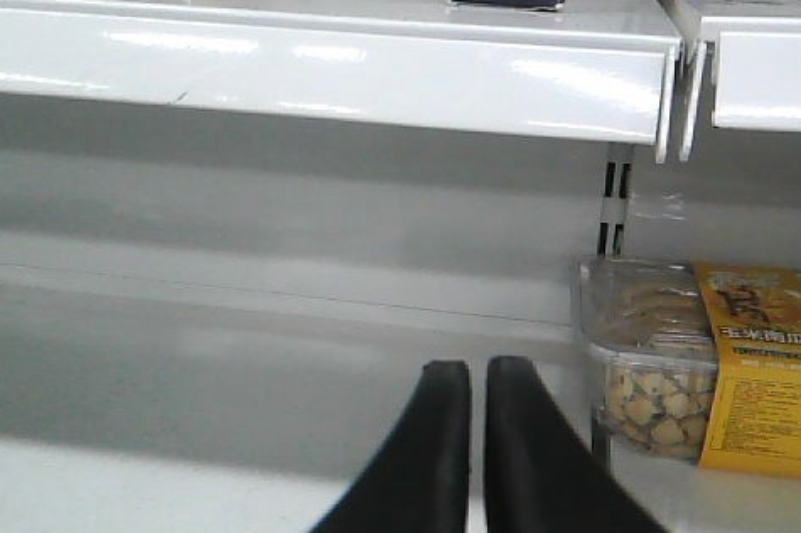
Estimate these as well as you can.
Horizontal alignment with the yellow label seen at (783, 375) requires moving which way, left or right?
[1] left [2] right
2
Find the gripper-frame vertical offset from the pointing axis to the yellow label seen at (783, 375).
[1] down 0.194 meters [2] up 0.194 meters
1
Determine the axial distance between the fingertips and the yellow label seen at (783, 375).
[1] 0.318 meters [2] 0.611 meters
1
